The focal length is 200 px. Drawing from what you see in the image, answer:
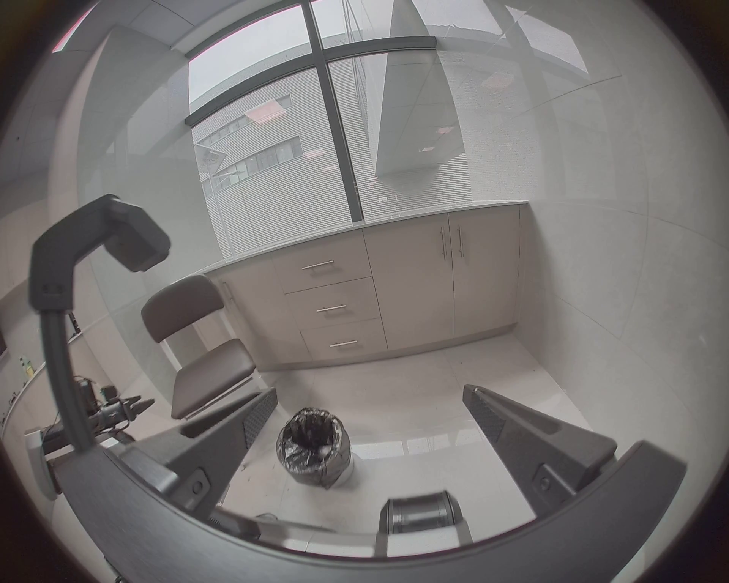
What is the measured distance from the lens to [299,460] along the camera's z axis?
1.604 feet

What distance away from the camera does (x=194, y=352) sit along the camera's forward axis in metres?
1.025

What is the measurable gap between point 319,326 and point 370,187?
3.016ft

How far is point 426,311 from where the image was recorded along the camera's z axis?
0.958m

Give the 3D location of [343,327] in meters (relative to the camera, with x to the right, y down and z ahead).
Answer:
(-0.110, 0.182, 1.016)

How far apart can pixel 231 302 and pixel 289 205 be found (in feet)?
2.583

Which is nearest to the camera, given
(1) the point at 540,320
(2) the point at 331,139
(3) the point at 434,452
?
(3) the point at 434,452

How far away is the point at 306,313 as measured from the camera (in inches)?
38.98

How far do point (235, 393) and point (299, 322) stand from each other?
1.616 ft

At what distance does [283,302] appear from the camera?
38.15 inches

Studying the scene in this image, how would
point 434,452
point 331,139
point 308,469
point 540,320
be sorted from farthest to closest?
point 331,139 → point 540,320 → point 434,452 → point 308,469

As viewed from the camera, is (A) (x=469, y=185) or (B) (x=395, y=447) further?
(A) (x=469, y=185)

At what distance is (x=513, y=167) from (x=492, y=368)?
3.376 feet

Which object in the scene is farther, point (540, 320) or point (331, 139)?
point (331, 139)

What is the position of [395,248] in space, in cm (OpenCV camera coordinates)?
(13.3, -19.0, 83.5)

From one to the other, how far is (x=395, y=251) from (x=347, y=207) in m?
0.654

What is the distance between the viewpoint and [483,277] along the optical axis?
87.1 centimetres

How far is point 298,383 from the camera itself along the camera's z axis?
111.3cm

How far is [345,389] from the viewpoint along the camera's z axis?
1.019m

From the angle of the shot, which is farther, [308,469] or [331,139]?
[331,139]

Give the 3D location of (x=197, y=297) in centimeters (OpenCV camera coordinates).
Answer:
(-78.3, 2.0, 74.7)

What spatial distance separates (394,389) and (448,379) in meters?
0.288

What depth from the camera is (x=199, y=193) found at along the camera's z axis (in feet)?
3.862
